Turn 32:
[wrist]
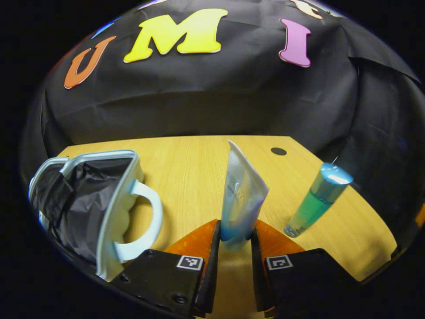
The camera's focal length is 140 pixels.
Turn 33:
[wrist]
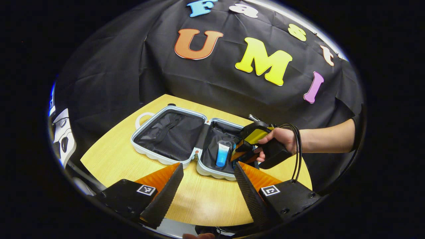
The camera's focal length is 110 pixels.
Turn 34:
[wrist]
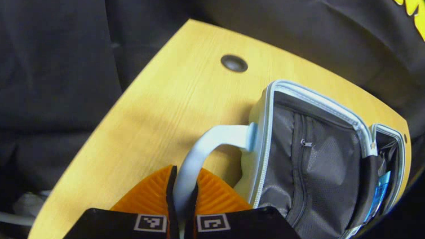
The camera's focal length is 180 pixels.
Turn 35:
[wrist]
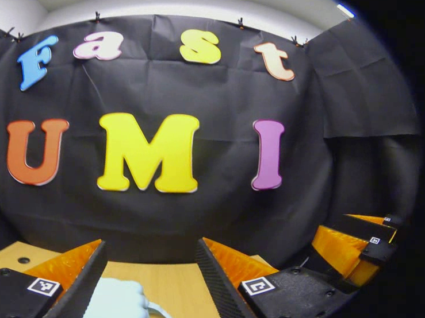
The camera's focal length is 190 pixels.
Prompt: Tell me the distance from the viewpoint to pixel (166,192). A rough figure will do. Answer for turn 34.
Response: 10 centimetres

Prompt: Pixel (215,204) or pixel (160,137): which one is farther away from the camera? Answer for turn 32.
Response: Pixel (160,137)

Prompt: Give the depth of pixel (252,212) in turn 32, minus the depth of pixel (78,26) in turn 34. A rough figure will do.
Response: -15 centimetres

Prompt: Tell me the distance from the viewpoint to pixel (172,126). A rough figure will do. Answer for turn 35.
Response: 57 centimetres

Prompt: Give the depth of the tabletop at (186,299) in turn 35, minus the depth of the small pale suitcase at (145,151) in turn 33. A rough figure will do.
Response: 12 centimetres

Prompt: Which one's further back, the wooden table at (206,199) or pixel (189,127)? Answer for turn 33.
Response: Pixel (189,127)

